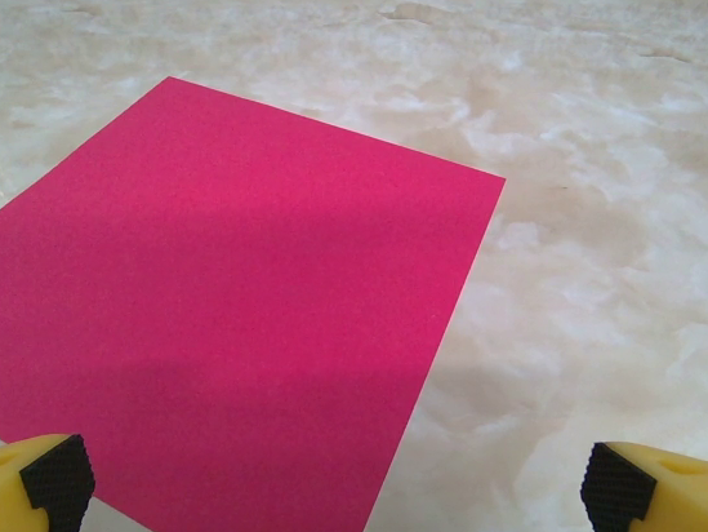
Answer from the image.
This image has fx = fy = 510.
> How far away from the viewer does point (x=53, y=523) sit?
Approximately 8.1 cm
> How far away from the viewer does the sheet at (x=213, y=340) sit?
Approximately 17.7 cm
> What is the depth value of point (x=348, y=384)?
Approximately 16.8 cm
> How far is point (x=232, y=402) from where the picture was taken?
Approximately 16.2 cm
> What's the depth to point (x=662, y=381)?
Approximately 17.5 cm
